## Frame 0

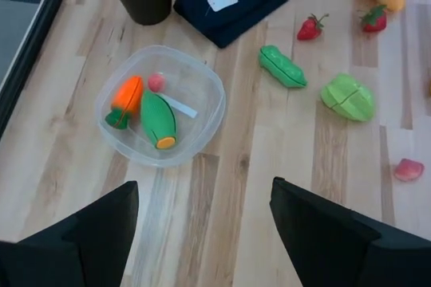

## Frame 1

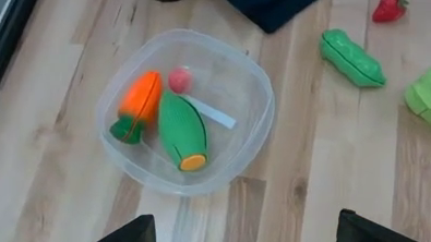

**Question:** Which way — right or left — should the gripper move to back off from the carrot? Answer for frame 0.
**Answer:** right

